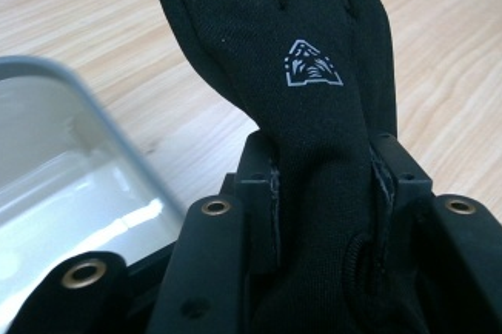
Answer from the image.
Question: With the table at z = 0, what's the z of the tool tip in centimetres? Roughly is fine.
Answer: 14

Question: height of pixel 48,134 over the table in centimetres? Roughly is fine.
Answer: 3

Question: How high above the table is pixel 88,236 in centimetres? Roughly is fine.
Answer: 0

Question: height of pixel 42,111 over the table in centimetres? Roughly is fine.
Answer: 5

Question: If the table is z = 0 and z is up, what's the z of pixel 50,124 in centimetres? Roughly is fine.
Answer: 3

